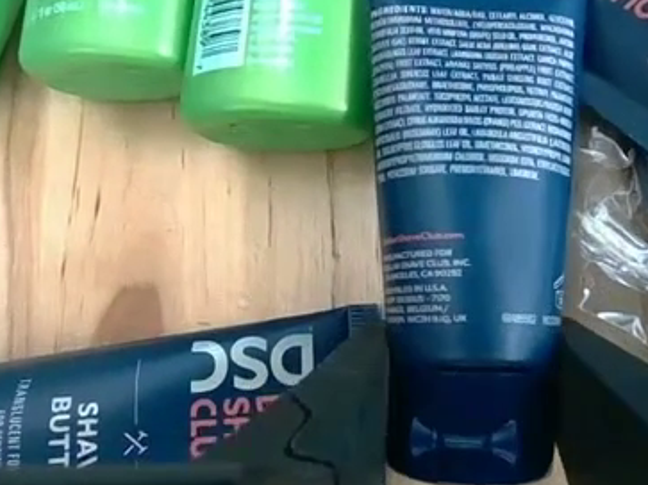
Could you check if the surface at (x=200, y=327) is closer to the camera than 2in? no
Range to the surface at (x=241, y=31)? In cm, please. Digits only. 10.9
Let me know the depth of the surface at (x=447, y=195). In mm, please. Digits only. 88
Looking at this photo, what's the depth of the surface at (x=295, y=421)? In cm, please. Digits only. 6.7
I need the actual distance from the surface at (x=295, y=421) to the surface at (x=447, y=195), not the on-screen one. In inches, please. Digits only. 1.6
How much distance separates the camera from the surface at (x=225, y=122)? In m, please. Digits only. 0.115
